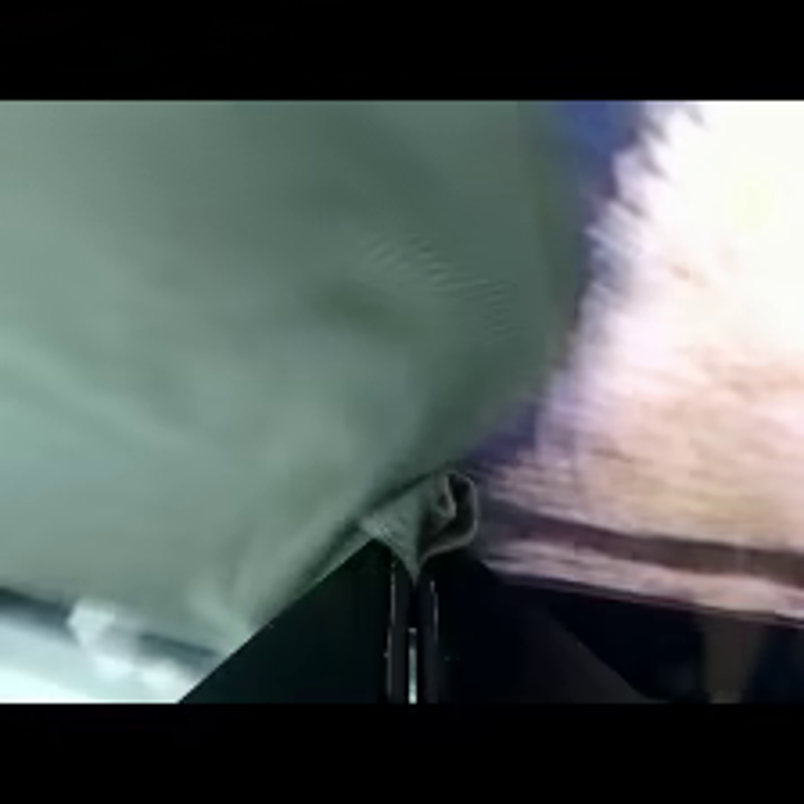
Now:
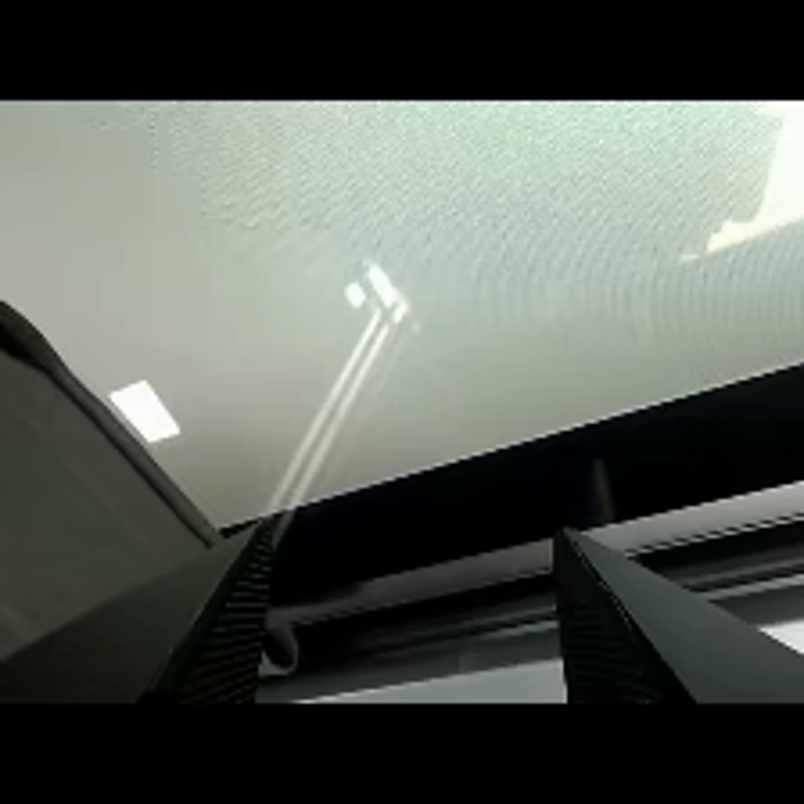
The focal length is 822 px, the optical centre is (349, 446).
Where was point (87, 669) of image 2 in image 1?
on the gripper
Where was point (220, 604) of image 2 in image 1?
on the gripper
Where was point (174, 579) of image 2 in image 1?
on the gripper
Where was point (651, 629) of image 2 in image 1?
on the gripper
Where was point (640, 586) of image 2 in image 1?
on the gripper
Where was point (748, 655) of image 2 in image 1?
on the gripper
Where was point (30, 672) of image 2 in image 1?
on the gripper
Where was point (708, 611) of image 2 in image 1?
on the gripper
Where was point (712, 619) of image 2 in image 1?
on the gripper
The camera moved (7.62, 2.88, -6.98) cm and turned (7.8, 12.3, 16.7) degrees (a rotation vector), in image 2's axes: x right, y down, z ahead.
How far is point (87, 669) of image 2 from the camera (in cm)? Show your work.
Match in image 1: it moves with the camera, so can't triangulate
Depth: about 11.0 cm
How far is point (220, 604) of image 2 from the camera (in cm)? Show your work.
Match in image 1: it moves with the camera, so can't triangulate
Depth: about 13.7 cm
